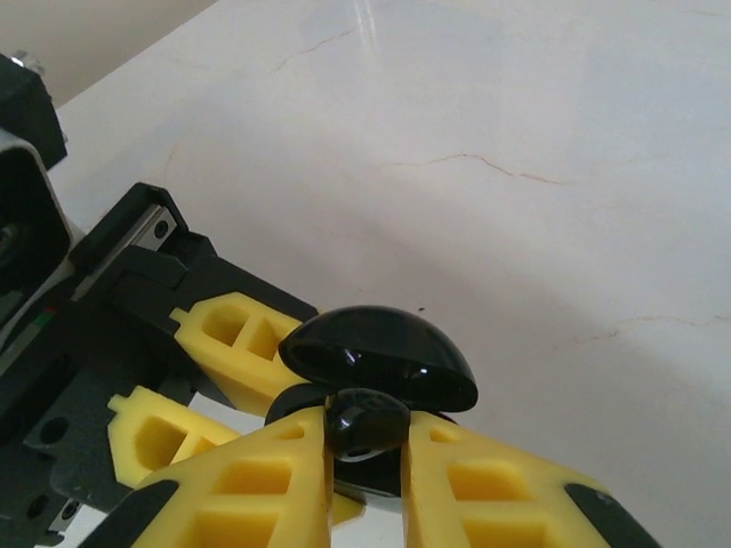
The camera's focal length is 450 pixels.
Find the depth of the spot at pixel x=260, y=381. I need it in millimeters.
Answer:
114mm
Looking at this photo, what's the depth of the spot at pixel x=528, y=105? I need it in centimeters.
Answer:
33.7cm
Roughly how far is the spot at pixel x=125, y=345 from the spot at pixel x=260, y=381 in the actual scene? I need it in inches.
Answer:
1.6in
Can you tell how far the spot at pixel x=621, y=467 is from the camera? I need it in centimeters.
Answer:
20.4cm
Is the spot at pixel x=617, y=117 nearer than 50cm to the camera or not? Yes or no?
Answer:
Yes
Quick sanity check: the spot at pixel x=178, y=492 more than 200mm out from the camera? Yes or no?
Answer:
No
